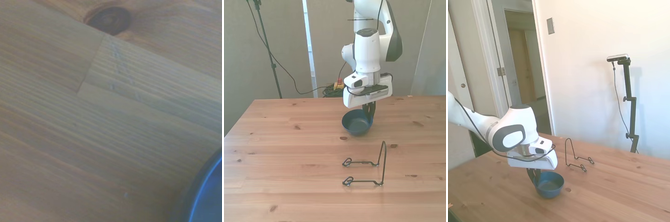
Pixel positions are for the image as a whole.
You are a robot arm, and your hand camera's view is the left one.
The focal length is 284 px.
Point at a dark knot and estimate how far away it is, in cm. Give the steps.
Location: (109, 19)
Edges: (97, 12), (128, 26)
Size in pixels = sqrt((128 - 97)^2 + (26 - 12)^2) = 34 px
Physical size: about 2.2 cm
Depth = focal length * physical size / size in pixels = 284 * 2.2 / 34 = 18.4 cm
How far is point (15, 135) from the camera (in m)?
0.179
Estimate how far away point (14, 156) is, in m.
0.177
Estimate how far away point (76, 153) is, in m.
0.177
